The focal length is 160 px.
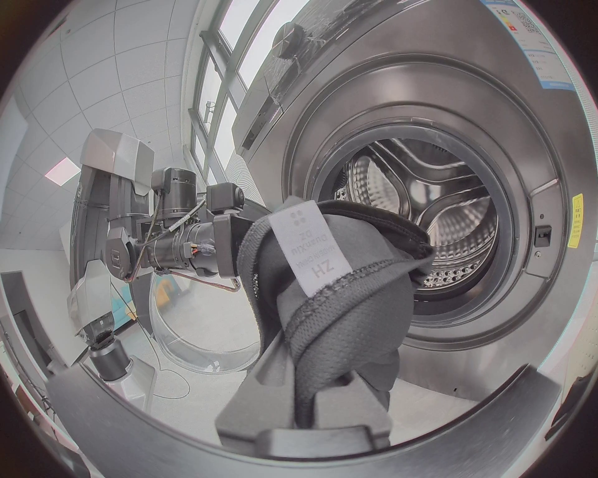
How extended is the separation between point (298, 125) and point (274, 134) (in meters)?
0.06

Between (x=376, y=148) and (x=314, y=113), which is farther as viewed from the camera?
(x=376, y=148)

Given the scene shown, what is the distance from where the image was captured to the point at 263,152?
0.31 meters

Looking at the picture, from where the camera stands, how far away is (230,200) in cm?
15.8

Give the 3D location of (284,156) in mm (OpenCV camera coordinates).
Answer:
(-28, -149, 275)

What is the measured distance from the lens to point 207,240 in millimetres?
146

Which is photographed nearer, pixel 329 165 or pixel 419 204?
pixel 329 165

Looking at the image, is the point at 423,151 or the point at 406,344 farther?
the point at 423,151

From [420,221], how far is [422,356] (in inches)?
13.79

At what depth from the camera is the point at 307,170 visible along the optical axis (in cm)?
26.5

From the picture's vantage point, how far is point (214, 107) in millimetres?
1558

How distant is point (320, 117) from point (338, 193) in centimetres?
15.4

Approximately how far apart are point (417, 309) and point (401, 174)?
0.34 meters

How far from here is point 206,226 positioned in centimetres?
15.7

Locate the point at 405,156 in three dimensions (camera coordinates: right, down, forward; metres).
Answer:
(0.278, -0.217, 0.352)

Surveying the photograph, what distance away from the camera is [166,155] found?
2794mm

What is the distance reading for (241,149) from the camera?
1.169 feet

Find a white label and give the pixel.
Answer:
(308, 249)
